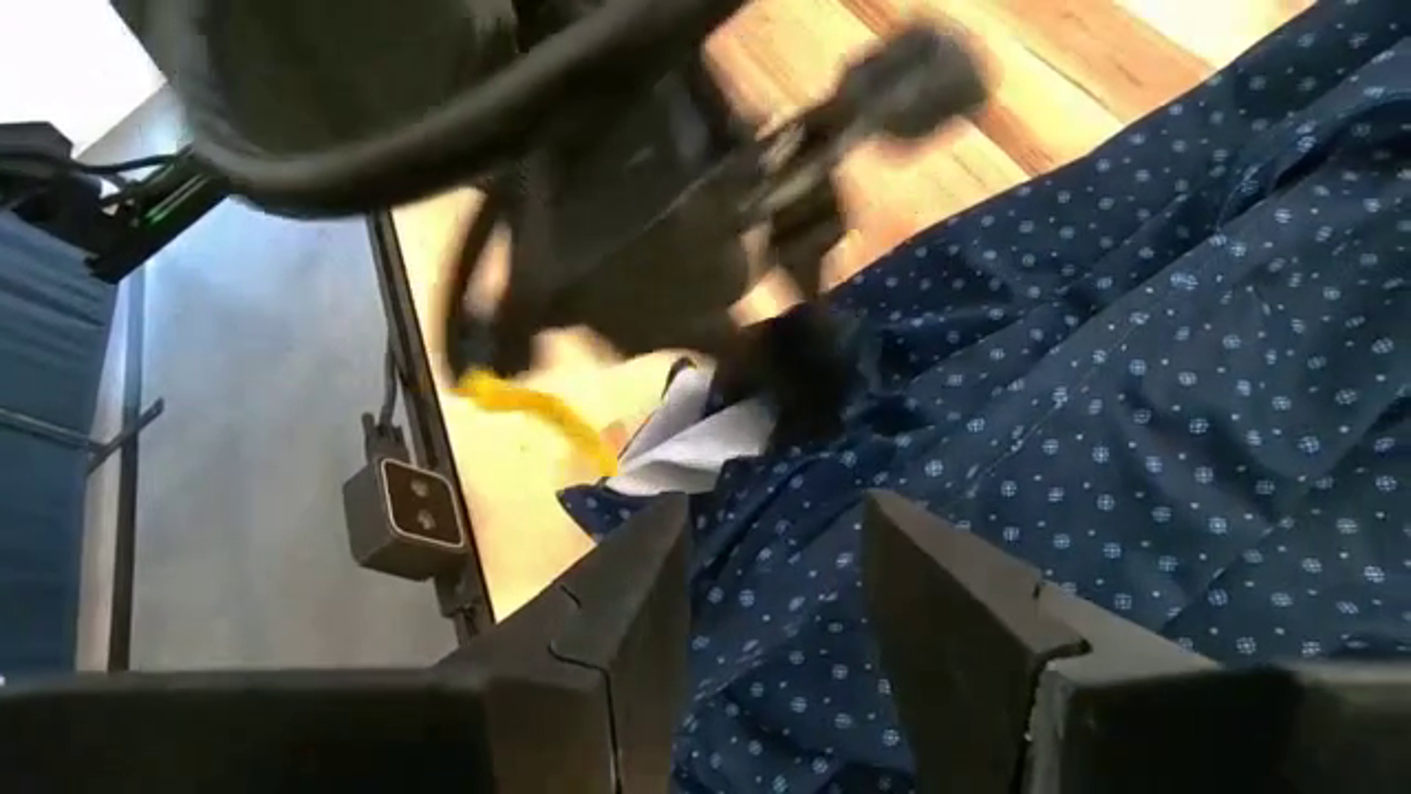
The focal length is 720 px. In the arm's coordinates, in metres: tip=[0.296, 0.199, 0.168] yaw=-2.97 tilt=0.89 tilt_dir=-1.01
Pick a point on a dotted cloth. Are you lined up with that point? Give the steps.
Dotted cloth: at (1134, 360)
Spot straight below the gripper: (938, 635)
Gap right in the picture ≈ 0.073 m
Gap up in the picture ≈ 0.078 m
Picture right, in the arm's axes = (cos(yaw), sin(yaw)) = (cos(-2.97), sin(-2.97)) = (-0.985, -0.171)
Picture up, in the arm's axes = (-sin(yaw), cos(yaw)) = (0.171, -0.985)
Move = gap right * picture right + gap up * picture up = 0.073 * (-0.985, -0.171) + 0.078 * (0.171, -0.985) = (-0.059, -0.089) m
New position = tip + move = (0.296, 0.199) + (-0.059, -0.089) = (0.237, 0.110) m
Length of the move = sqrt((-0.059)^2 + (-0.089)^2) = 0.107 m
Lined up (within 0.02 m)? 0.107 >= 0.02, so no
